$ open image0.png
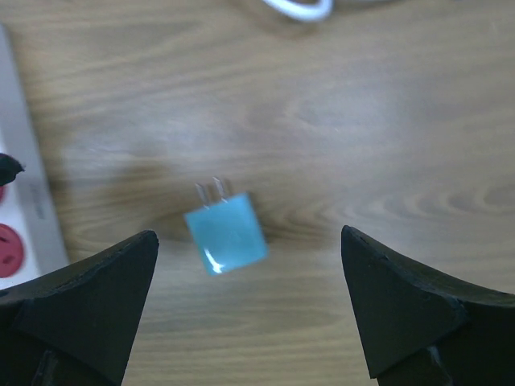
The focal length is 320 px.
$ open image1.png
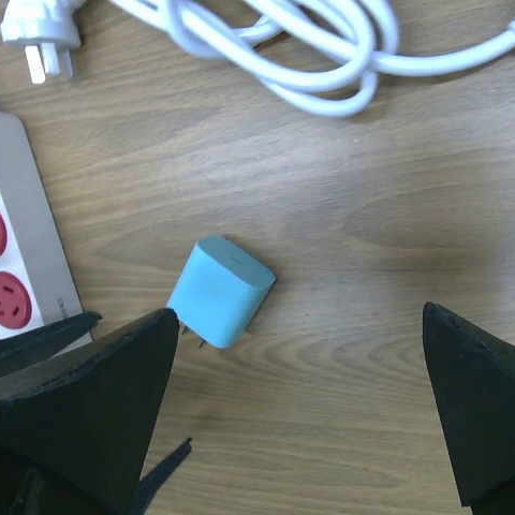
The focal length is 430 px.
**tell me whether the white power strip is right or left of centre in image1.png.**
Left

